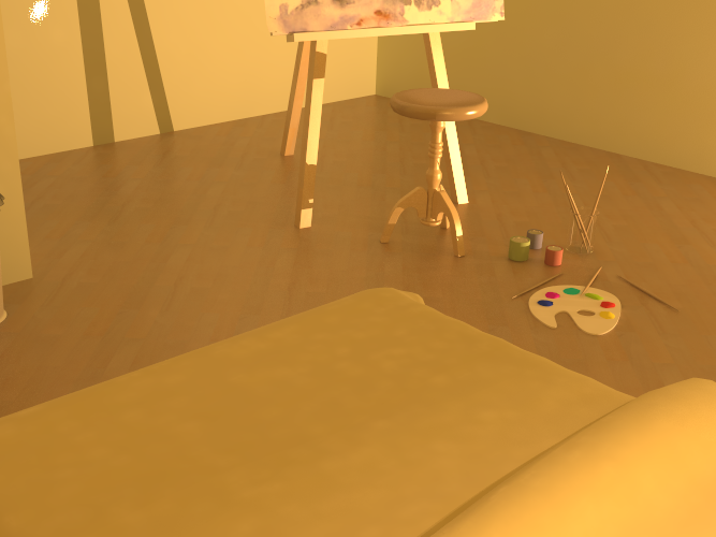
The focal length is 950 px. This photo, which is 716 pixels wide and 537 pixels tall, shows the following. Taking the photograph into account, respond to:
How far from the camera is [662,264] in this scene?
352cm

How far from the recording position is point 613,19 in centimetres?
476

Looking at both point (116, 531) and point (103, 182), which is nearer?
point (116, 531)

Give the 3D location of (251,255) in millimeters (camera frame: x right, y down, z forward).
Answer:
(-391, -49, 3486)

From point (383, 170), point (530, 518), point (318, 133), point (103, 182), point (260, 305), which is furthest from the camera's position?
point (383, 170)

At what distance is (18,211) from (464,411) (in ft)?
6.56

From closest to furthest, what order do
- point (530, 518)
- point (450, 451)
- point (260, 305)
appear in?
1. point (530, 518)
2. point (450, 451)
3. point (260, 305)

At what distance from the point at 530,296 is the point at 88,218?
1790 millimetres

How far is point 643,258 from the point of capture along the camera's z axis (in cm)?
358

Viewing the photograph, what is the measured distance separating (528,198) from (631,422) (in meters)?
2.73

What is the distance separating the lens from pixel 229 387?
5.67 ft

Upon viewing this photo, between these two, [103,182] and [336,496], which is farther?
[103,182]

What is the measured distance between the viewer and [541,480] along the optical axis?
1377 mm

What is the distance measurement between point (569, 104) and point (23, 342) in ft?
10.7

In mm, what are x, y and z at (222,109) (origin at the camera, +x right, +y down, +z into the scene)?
(-754, -886, 5300)

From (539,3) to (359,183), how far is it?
1527mm

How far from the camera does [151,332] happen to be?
9.42 feet

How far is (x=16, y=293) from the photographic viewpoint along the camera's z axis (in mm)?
3099

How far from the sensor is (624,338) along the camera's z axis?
9.66 ft

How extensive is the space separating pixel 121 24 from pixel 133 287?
2042 mm

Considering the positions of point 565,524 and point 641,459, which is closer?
point 565,524

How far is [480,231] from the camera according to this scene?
379 cm

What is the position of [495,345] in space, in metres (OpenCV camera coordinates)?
(0.27, 0.15, 1.91)
